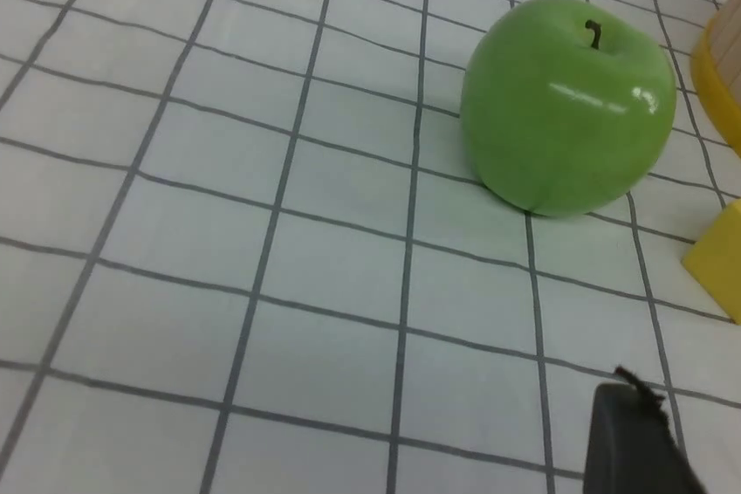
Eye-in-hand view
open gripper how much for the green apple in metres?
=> 0.076
